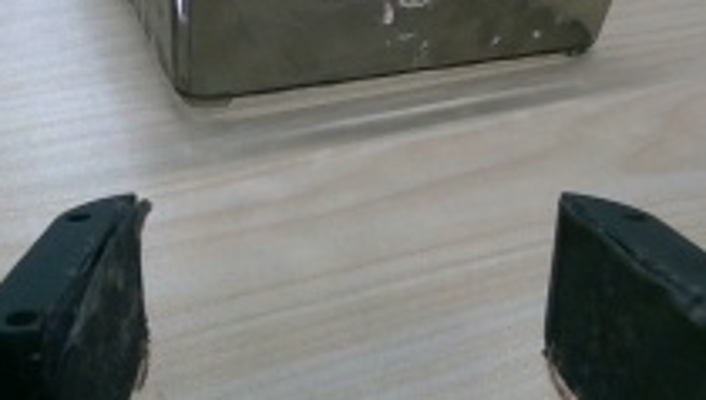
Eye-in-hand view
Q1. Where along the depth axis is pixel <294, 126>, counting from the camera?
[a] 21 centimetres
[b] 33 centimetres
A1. a

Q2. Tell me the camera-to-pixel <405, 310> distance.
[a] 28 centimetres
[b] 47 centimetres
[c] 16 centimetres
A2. c

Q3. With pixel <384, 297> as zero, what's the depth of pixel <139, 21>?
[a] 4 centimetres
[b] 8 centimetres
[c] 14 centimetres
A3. b

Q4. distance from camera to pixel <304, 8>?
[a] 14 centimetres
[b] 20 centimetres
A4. b

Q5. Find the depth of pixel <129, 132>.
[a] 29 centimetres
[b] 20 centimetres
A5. b

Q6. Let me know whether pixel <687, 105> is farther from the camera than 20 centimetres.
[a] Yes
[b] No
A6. a

